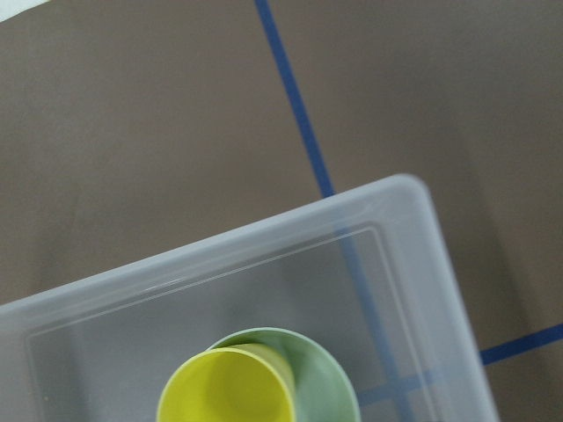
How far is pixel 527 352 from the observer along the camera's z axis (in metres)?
0.286

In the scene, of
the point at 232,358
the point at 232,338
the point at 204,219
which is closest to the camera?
the point at 232,338

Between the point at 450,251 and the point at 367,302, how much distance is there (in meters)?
0.072

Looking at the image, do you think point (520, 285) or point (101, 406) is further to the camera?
point (101, 406)

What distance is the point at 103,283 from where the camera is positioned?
0.764 feet

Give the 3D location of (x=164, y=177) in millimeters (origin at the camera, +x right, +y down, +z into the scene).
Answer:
(-95, -29, 332)

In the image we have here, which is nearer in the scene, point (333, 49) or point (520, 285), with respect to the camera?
point (520, 285)

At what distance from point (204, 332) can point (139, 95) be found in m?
0.202

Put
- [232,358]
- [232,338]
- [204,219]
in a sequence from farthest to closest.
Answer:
[204,219], [232,358], [232,338]

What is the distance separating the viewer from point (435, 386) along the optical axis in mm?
287

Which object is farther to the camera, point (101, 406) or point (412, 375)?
point (101, 406)

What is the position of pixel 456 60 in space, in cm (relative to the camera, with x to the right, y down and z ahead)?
(13.5, -11.8, 31.5)

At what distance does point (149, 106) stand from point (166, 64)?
0.039m

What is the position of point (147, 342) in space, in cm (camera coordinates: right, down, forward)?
(-10.4, 10.0, 31.7)

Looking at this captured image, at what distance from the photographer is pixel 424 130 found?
0.312 metres

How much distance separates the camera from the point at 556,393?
28.1cm

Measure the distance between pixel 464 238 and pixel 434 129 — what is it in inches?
3.35

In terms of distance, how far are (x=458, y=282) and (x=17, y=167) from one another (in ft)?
1.212

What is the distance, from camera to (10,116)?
0.355 meters

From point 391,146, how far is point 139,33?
232 mm

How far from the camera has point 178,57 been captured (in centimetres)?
34.3

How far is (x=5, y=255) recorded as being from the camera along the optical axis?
341 millimetres

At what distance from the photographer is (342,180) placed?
315mm
